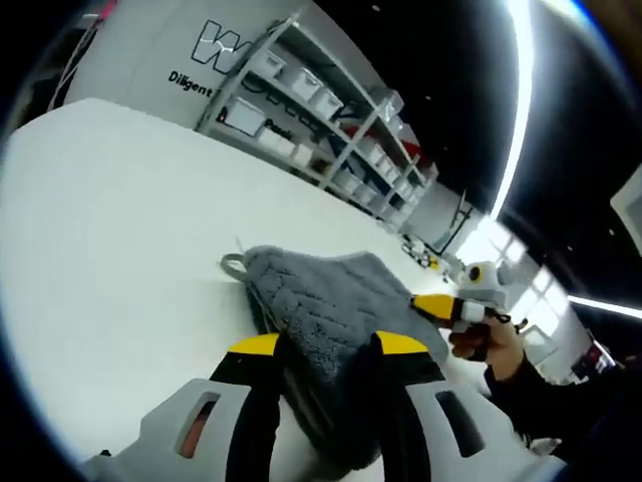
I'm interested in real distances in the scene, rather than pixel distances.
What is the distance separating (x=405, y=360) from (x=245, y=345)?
7.8 centimetres

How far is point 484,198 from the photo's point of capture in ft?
13.57

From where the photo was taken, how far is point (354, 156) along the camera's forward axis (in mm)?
3148

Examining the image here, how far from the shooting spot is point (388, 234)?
1.28m

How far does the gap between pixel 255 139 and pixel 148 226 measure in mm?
2159

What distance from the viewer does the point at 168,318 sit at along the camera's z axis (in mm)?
101

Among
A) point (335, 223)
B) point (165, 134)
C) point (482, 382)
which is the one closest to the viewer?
point (482, 382)

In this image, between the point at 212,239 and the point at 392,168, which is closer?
the point at 212,239

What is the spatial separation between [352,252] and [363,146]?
266.5 centimetres

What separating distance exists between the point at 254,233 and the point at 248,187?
184 mm

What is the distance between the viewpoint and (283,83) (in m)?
1.54

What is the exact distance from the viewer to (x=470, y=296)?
264mm

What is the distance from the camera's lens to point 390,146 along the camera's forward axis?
3.10 metres

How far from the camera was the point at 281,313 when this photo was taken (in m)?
0.12

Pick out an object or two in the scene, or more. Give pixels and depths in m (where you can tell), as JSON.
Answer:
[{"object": "white table", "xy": [110, 221]}, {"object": "grey quilted towel", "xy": [321, 301], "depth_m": 0.139}]

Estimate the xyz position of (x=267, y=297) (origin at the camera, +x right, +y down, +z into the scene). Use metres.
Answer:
(-0.036, 0.036, 0.129)

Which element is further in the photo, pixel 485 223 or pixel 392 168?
pixel 485 223

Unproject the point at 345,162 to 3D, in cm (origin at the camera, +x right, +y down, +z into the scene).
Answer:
(33.8, -128.1, 329.9)
